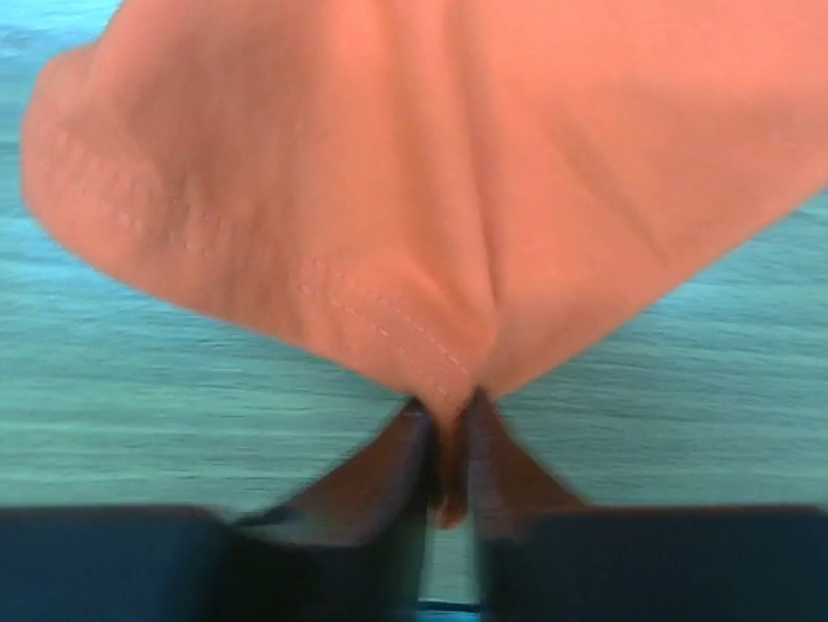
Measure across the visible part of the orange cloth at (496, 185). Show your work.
Physical span: about 17.5 cm
Edges: (24, 185), (825, 185)
Apparent span = 825 - 24 = 801 px
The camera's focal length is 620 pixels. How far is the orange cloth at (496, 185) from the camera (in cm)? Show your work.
Distance = focal length * physical span / apparent span = 620 * 17.5 / 801 = 13.5 cm
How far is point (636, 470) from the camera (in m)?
0.164
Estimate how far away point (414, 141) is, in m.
0.129
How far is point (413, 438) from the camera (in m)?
0.107
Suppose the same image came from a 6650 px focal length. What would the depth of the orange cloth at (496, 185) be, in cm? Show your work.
Distance = focal length * physical span / apparent span = 6650 * 17.5 / 801 = 145.3 cm
